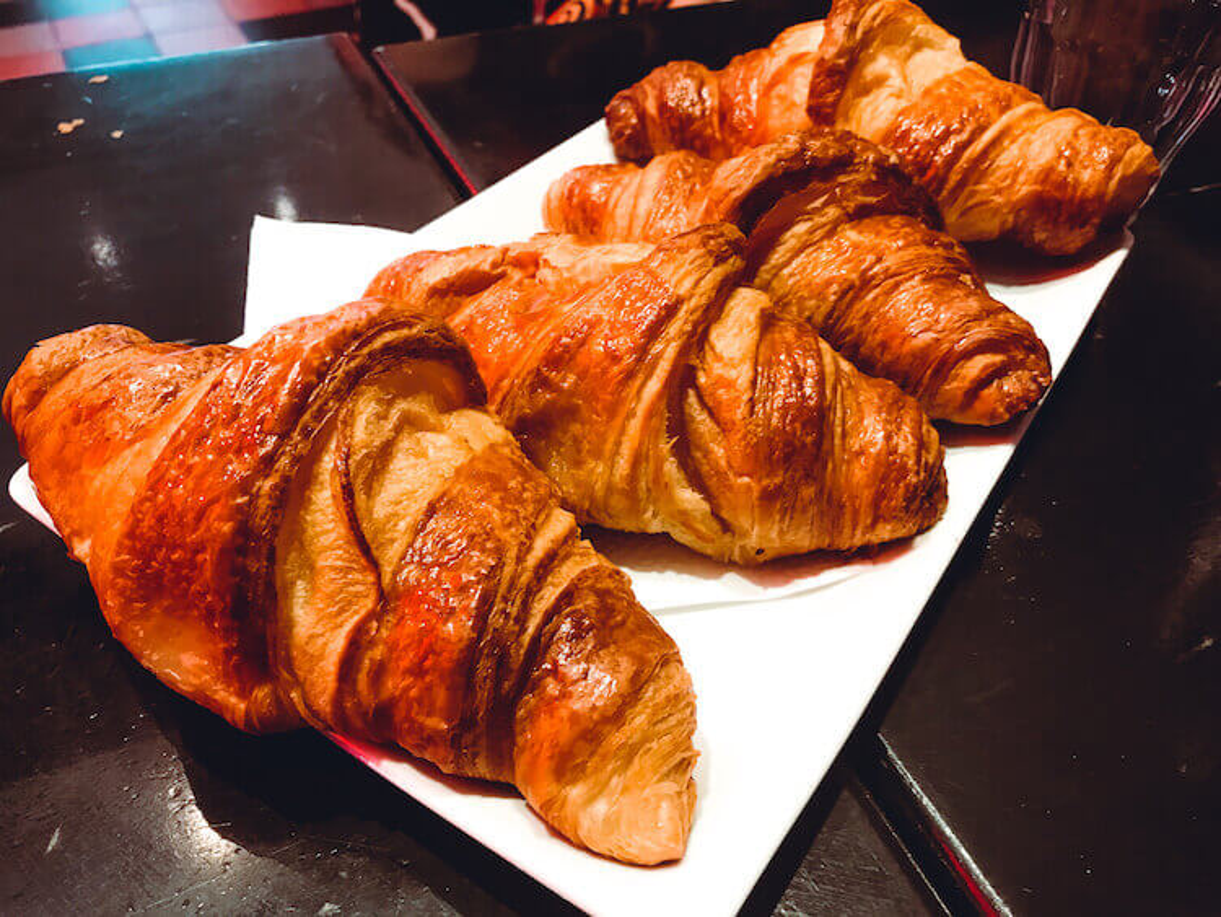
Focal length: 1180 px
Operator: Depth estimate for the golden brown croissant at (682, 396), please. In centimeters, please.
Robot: About 26.7 centimeters.
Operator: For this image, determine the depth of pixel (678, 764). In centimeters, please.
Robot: About 22.4 centimeters.
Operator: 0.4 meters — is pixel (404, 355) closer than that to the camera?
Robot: Yes.
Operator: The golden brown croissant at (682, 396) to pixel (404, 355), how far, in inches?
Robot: About 2.6 inches.
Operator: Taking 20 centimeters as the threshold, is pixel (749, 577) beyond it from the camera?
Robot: Yes.
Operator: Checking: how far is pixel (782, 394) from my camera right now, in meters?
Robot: About 0.265 meters.
